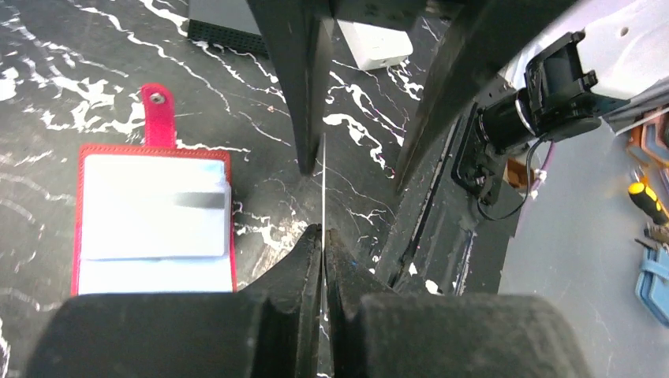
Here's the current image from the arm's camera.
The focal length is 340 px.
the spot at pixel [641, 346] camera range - 48.5 cm
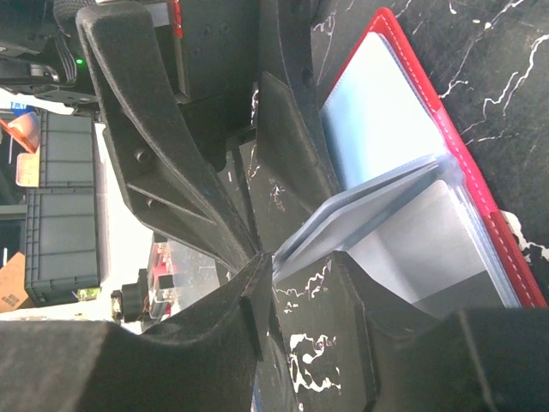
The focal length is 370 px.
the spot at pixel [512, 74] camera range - 11.3 cm
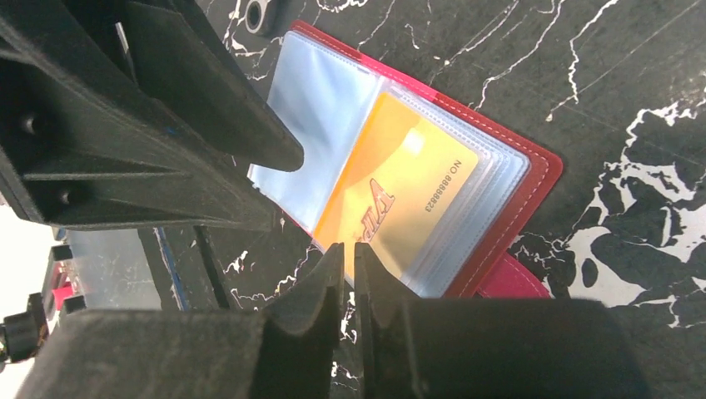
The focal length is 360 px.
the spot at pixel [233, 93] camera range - 15.1 cm
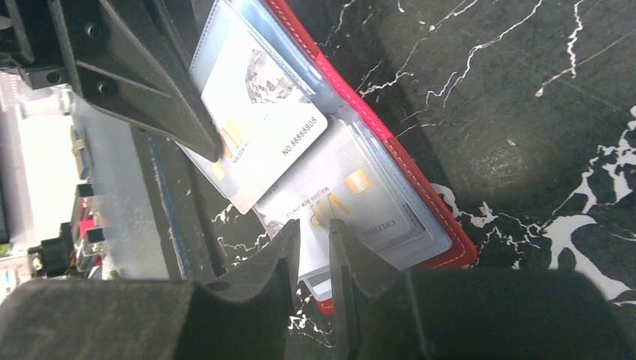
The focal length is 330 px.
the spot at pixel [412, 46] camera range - 13.5 cm
